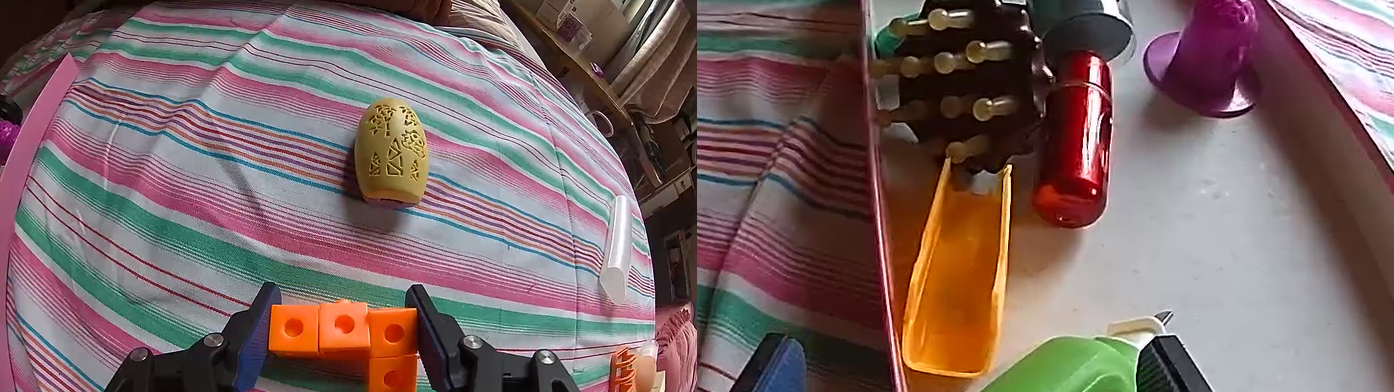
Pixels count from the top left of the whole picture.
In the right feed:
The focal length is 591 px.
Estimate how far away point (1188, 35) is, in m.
0.241
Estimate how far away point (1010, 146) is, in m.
0.193
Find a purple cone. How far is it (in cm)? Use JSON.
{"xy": [1210, 57], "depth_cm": 23.7}
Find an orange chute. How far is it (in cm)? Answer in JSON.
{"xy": [960, 273], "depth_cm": 17.3}
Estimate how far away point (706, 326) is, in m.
0.179
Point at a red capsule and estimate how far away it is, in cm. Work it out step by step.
Position in the image: (1076, 139)
Edge pixels: (1044, 136), (1110, 145)
Apparent span = sqrt((1110 - 1044)^2 + (145 - 136)^2) = 67 px
True span: about 2.4 cm
Distance = focal length * true span / apparent span = 591 * 2.4 / 67 = 21.2 cm
